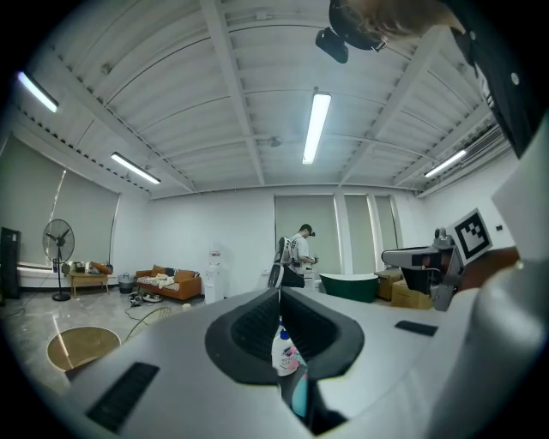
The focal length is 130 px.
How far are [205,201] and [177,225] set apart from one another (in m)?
1.034

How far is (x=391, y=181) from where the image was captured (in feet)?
9.251

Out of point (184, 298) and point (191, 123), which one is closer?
point (191, 123)

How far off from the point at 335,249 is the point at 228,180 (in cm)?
307.7

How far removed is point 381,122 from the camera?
123.5cm

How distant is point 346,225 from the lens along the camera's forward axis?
291.4 centimetres

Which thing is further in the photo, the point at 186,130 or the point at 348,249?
the point at 348,249

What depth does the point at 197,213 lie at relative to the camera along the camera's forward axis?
303.6 centimetres

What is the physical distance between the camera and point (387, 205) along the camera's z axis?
304.2cm

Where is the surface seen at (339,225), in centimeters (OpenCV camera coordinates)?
(153.4, 13.3, 294.6)

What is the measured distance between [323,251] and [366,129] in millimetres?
2549

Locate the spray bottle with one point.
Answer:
[298,398]

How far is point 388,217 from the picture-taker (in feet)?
9.748

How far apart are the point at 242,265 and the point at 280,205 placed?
65.67 inches

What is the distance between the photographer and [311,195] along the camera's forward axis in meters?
3.161

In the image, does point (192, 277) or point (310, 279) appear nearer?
point (310, 279)

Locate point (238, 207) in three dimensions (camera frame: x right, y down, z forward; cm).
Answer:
(-91.3, -30.4, 304.6)

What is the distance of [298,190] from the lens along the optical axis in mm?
3112
